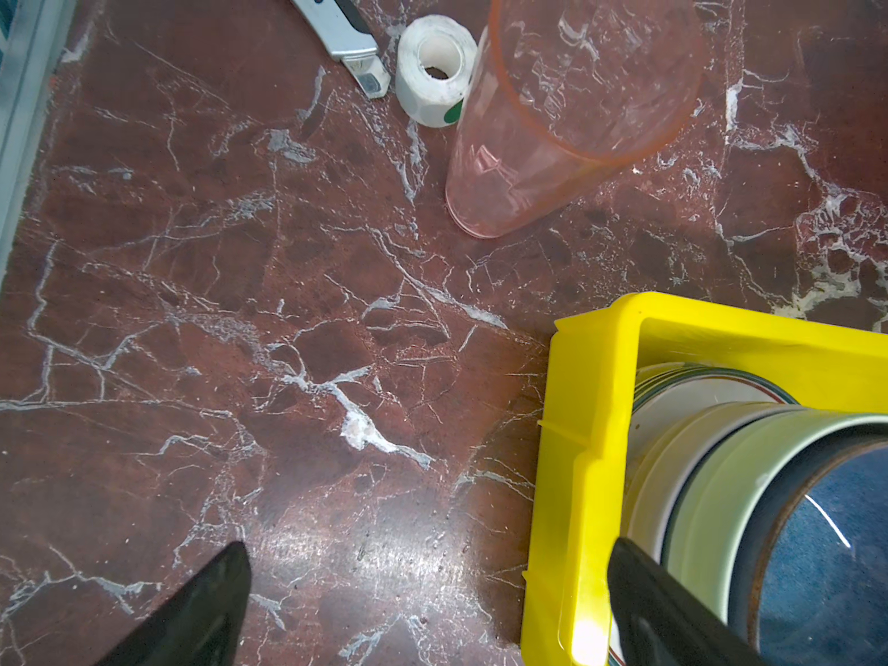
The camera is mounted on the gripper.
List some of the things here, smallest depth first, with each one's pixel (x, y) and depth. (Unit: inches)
white bowl: [663, 470], 7.6 in
white plate: [678, 401], 9.6 in
white tape roll: [436, 54], 9.8 in
gray utility knife: [347, 38], 9.8 in

